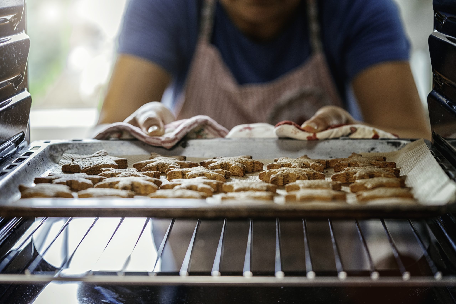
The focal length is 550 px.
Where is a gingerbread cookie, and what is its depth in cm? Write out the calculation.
Location: (70, 180)
Edge pixels: (35, 179), (102, 179)
Size in pixels = 102 − 35 = 67 px
Physical size ≈ 7.0 cm
Distance from the camera = focal length × physical size / size in pixels = 550 × 7.0 / 67 = 57.5 cm
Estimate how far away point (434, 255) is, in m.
0.534
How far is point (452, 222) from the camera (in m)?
0.505
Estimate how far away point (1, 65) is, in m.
0.537
